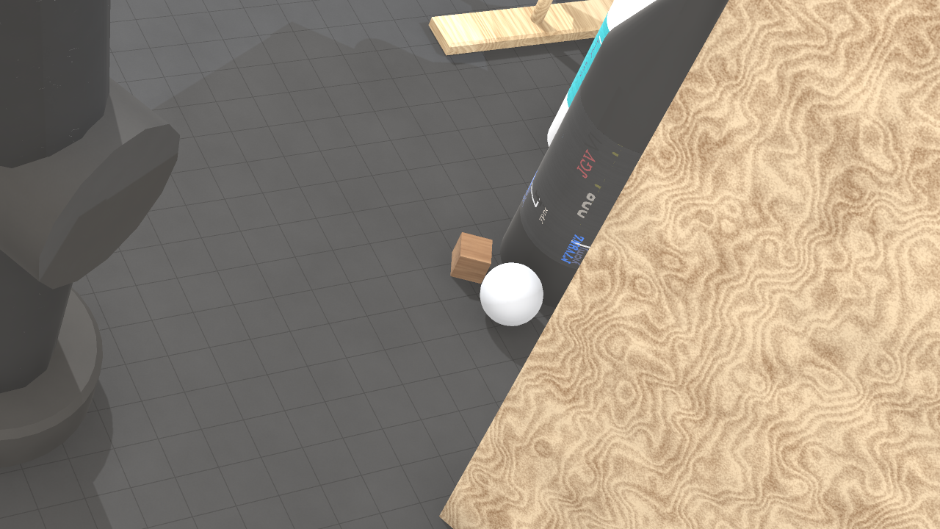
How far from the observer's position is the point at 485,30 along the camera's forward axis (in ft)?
4.651

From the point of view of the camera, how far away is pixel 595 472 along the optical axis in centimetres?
105.2

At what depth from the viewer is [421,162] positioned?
133.1cm

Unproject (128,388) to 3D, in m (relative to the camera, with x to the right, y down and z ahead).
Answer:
(-0.195, 0.071, 1.141)

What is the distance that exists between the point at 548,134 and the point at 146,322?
34.5 cm

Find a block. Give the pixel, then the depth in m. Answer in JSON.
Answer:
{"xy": [471, 258], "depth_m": 1.261}

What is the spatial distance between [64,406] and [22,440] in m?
0.029

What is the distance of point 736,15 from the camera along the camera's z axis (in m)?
0.855

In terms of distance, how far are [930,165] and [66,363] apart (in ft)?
1.635

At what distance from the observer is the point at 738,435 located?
977mm

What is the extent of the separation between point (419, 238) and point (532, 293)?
9.3cm

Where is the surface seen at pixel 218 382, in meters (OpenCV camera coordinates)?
(-0.147, 0.069, 1.163)

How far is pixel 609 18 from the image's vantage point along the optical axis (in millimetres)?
1296

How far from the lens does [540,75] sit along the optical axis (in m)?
1.424

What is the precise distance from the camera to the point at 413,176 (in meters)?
1.320

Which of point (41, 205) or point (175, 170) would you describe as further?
point (175, 170)

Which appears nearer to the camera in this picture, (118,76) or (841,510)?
(841,510)

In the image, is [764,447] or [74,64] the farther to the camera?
[764,447]
